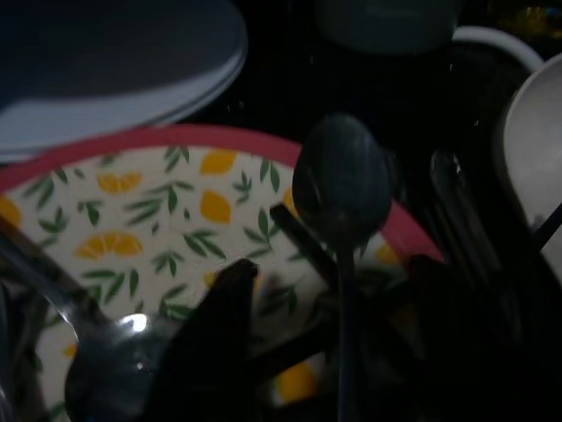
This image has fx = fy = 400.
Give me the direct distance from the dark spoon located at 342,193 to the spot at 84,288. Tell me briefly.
My estimate is 0.102 m.
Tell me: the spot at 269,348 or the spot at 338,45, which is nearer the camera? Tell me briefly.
The spot at 269,348, it seems.
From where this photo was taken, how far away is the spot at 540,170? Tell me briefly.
0.176 m, roughly.
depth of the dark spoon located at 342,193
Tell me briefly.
Approximately 0.131 m.
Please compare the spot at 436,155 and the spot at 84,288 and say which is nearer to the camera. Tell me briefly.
I'd say the spot at 84,288.
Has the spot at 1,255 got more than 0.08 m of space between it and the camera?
yes
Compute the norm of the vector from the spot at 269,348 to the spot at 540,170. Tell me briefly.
0.145 m or so.
